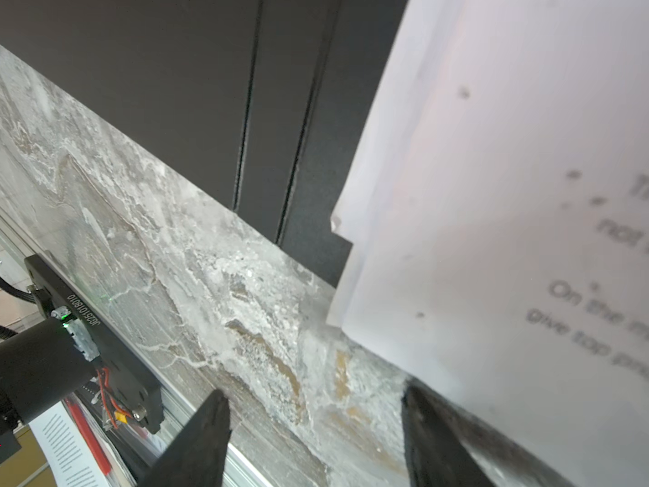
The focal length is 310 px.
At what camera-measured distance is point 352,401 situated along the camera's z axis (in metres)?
0.11

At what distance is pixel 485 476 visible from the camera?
0.211 ft

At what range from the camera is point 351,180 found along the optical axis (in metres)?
0.08

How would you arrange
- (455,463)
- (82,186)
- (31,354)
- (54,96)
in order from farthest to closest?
(31,354) > (82,186) > (54,96) > (455,463)

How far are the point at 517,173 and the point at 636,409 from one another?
5.0 centimetres

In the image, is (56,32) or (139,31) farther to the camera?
(56,32)

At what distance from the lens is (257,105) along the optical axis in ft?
0.27

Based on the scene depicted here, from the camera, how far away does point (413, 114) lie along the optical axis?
2.47 inches

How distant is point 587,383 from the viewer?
6.6cm

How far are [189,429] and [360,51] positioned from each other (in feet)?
0.30

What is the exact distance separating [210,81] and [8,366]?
26.8 centimetres

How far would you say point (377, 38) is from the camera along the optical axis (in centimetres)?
6.1

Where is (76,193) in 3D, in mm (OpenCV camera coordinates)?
(-151, -29, 181)

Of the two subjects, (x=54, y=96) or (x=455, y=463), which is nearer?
(x=455, y=463)

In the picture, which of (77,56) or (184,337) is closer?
(77,56)

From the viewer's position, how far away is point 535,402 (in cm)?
7.5

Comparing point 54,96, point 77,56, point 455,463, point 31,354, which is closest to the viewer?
point 455,463

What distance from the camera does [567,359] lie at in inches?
2.62

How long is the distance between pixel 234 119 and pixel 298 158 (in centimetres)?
2.5

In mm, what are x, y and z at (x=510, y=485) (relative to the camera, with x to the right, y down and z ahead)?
(52, 63, 90)

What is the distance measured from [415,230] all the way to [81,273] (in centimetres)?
26.6

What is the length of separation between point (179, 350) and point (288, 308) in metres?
0.11

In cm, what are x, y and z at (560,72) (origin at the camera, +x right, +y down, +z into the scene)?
(3.8, -2.6, 4.9)
